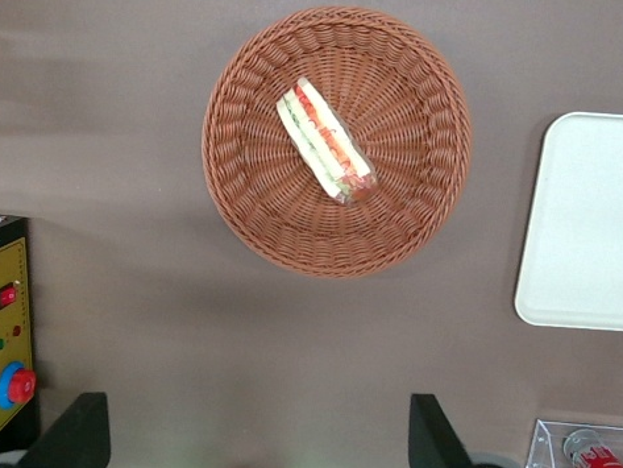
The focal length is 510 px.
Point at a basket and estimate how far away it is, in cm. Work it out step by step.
Location: (383, 78)
Edge pixels: (336, 7), (336, 277)
Size in pixels = 277 − 7 = 270 px
Actual size ≈ 29.0 cm
Distance from the camera = focal length × actual size / size in pixels = 510 × 29.0 / 270 = 54.8 cm
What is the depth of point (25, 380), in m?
0.644
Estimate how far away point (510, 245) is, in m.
0.631
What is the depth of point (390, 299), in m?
0.656
